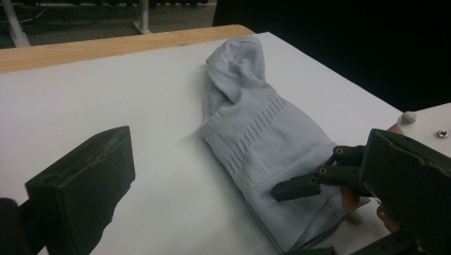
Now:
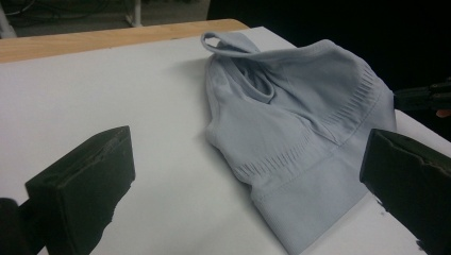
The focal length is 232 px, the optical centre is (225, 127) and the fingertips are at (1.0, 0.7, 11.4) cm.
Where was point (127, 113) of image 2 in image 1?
[133, 116]
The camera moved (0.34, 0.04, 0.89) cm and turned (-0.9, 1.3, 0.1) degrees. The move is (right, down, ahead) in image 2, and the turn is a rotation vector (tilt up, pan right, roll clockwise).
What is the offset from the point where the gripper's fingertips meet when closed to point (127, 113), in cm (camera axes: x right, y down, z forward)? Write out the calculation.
Same point in image 1: (133, 116)
Lens distortion: small
Without the rotation = (133, 116) rotated by (0.9, -1.3, -0.1) degrees = (127, 112)
Shift in y = 112 − 113 = -1 px, too small to triangulate
Estimated depth ≈ 27.3 cm
Right of the camera ≈ -11.7 cm
Down from the camera ≈ -1.7 cm
Offset = (right, down, depth) − fingertips = (-11.7, -1.7, 27.3) − (1.0, 0.7, 11.4) = (-12.7, -2.4, 15.9) cm
Between the fingers? no
